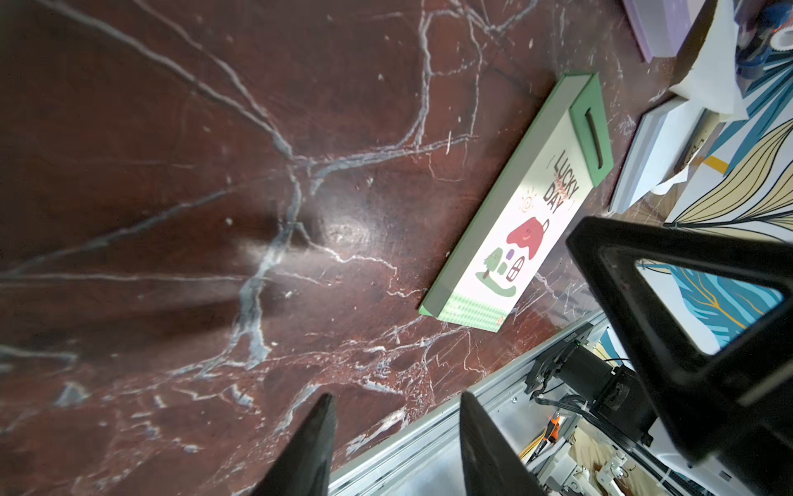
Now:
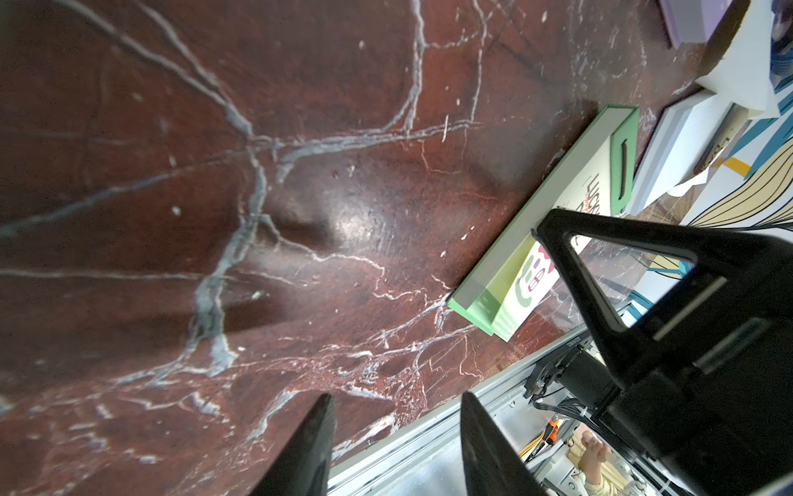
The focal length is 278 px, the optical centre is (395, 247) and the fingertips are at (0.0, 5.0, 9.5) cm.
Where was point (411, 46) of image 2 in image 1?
[420, 76]
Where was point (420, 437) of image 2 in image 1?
[428, 433]
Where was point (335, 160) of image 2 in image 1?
[357, 174]
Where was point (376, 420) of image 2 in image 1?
[388, 414]
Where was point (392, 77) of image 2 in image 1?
[404, 102]
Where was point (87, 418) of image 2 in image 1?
[146, 407]
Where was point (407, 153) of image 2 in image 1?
[417, 165]
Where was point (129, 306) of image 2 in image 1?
[187, 304]
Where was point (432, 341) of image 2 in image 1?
[439, 337]
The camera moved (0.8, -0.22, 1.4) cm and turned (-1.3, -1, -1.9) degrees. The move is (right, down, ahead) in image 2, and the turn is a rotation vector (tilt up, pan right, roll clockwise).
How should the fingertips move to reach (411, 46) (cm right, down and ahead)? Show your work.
In image 1: (420, 76)
Lens distortion: small
Without the rotation = (420, 76) rotated by (1.3, 1, 1.9) degrees = (431, 68)
Shift in y = 68 - 46 = 22 px
Pixels from centre = 68 - 247 = -179 px
Depth = (focal length * move down - pixels from centre * move ahead) / shift = (278 * (-0.22) - (-179) * 1.4) / 22 = (-61.16 - (-250.6)) / 22 = 189.44 / 22 = 8.6 cm
Right of the camera ~ 0.5 cm
Down from the camera ~ -5.8 cm
Offset = (right, down, depth) - fingertips = (0.5, -5.8, 8.6) - (0.0, 5.0, 9.5) = (0.5, -10.8, -0.9) cm
Is that point where the fingertips would close? no
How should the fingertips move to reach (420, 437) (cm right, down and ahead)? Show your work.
In image 1: (428, 433)
Lens distortion: small
Without the rotation = (428, 433) rotated by (1.3, 1, 1.9) degrees = (426, 425)
Shift in y = 425 - 437 = -12 px
Pixels from centre = 425 - 247 = 178 px
Depth = (focal length * move down - pixels from centre * move ahead) / shift = (278 * (-0.22) - 178 * 1.4) / (-12) = (-61.16 - 249.2) / (-12) = -310.36 / (-12) = 25.9 cm
Right of the camera ~ 2.4 cm
Down from the camera ~ 16.6 cm
Offset = (right, down, depth) - fingertips = (2.4, 16.6, 25.9) - (0.0, 5.0, 9.5) = (2.4, 11.6, 16.4) cm
Is that point where the fingertips would close? no
